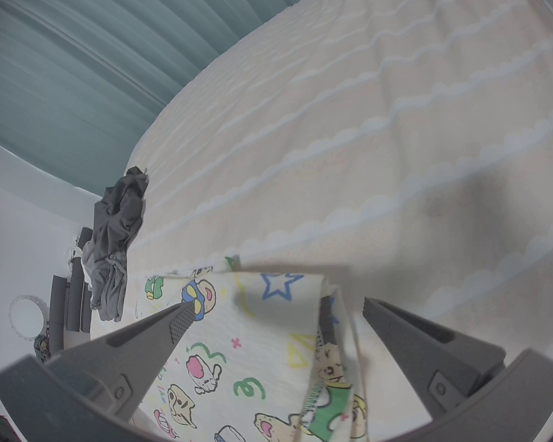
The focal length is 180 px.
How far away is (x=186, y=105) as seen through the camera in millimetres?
584

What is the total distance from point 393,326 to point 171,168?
0.473 m

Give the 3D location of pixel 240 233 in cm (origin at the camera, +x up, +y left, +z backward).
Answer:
(-1.4, 3.7, -18.5)

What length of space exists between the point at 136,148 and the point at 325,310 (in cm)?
145.8

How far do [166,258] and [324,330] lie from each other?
0.260m

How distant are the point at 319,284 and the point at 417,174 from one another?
0.346 ft

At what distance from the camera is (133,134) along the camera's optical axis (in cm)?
128.6

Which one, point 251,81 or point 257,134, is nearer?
point 257,134

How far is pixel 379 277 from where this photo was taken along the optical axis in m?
0.107

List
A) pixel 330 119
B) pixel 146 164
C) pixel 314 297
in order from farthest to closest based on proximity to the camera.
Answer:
pixel 146 164 → pixel 330 119 → pixel 314 297

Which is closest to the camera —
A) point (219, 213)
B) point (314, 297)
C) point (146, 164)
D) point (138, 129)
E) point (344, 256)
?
point (314, 297)

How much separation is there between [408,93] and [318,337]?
21.8 centimetres

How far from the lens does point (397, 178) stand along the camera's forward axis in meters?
0.116

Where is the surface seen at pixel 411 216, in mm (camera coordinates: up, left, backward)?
(2, -91, -104)

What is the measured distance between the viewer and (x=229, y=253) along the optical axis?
0.184m

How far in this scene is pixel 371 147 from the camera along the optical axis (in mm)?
135

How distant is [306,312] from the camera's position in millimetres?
91

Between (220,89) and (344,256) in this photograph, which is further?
(220,89)

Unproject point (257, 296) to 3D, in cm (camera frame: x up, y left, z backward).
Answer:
(-4.7, 1.2, -10.7)

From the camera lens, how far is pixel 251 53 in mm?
418

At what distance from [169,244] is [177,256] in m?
0.044

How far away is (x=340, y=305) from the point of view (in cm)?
11.2

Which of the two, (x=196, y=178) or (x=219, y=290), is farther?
(x=196, y=178)
